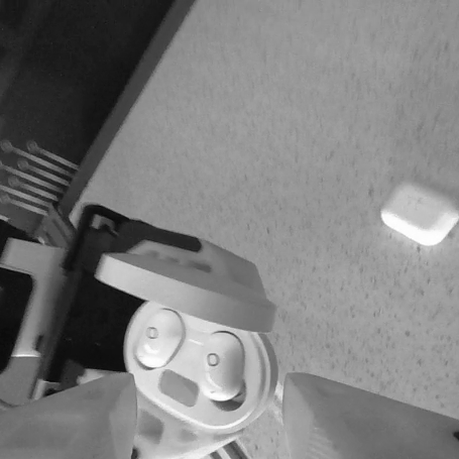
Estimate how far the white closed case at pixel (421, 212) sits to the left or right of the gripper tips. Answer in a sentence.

The side offset from the fingertips to the white closed case at pixel (421, 212) works out to 18.1cm to the right.

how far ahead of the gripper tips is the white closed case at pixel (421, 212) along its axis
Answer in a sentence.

The forward distance from the fingertips along the approach axis to the white closed case at pixel (421, 212) is 24.1cm.

